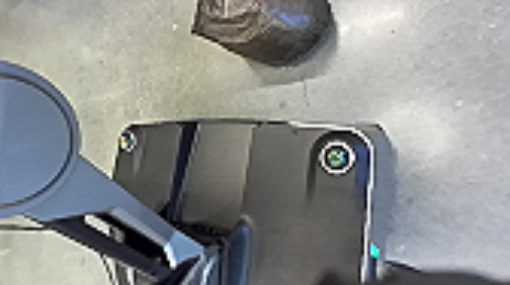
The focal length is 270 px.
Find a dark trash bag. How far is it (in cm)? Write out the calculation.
Pixel: (268, 28)
Endpoints: (192, 33), (326, 33)
Size in the image = 326 - 192 = 134 px
Actual size ≈ 34.9 cm
Depth = focal length * actual size / size in the image = 270 * 34.9 / 134 = 70.3 cm
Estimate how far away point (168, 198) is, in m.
0.627
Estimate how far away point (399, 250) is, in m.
0.647
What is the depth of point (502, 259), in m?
0.563
